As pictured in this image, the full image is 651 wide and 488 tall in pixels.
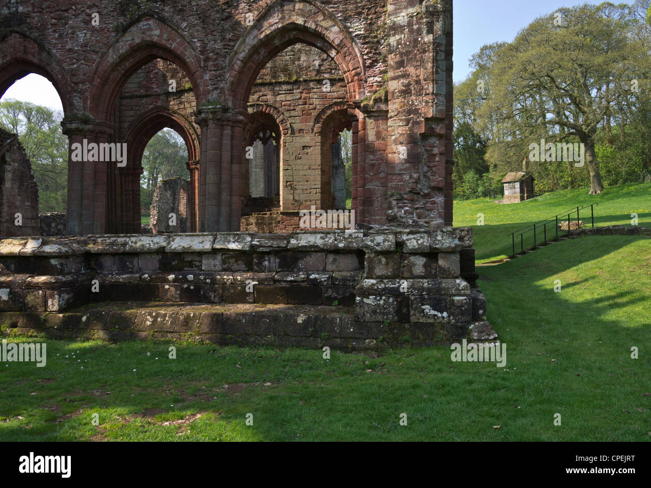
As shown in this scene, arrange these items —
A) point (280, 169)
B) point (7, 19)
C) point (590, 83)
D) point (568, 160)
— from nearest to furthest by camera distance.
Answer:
point (7, 19)
point (280, 169)
point (590, 83)
point (568, 160)

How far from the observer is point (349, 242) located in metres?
6.18

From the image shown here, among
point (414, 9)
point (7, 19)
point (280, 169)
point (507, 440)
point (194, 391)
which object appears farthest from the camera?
point (280, 169)

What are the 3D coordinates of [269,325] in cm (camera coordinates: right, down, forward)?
(-72, 105, 568)

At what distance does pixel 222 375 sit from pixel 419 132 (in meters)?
6.44

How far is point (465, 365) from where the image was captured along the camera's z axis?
15.9 ft

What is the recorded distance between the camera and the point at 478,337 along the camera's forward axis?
5373 millimetres

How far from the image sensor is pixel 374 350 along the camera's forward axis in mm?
5424

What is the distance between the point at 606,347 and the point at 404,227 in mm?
3530

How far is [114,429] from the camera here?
3.45 metres

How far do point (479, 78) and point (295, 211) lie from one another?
3127 centimetres

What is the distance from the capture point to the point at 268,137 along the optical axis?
62.7 ft

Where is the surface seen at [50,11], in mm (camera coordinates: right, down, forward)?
(-7228, -6117, 11610)

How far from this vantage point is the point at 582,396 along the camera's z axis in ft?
12.9

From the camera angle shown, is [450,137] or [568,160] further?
[568,160]

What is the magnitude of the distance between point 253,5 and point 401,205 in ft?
20.1

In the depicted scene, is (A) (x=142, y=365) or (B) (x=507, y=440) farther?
(A) (x=142, y=365)

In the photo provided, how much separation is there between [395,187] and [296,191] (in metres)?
7.65

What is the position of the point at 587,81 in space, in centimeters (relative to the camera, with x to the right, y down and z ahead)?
(1510, -938, 2540)

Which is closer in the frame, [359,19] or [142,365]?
[142,365]

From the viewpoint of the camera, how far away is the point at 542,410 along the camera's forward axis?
11.9 feet

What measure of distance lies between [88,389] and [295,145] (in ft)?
43.2

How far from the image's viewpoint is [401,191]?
9.27m
